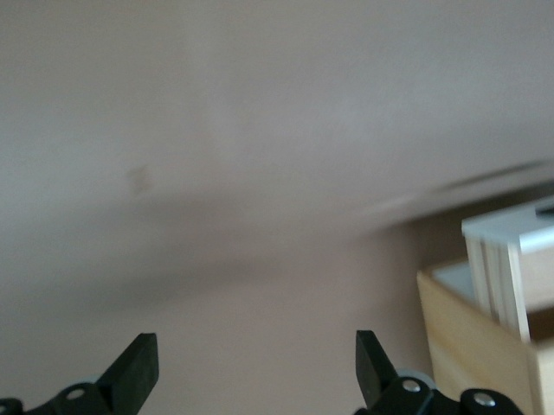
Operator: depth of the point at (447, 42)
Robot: Around 41.7 cm.
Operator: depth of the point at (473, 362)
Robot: Somewhere near 37.2 cm.
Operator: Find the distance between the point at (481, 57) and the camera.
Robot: Maybe 42.4 cm.
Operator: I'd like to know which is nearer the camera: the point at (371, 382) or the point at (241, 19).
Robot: Closer: the point at (371, 382)
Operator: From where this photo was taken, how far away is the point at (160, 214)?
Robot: Estimated at 42.3 cm.
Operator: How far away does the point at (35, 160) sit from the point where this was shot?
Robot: Its depth is about 40.0 cm.
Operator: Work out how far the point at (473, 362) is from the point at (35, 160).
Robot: My estimate is 56.0 cm.
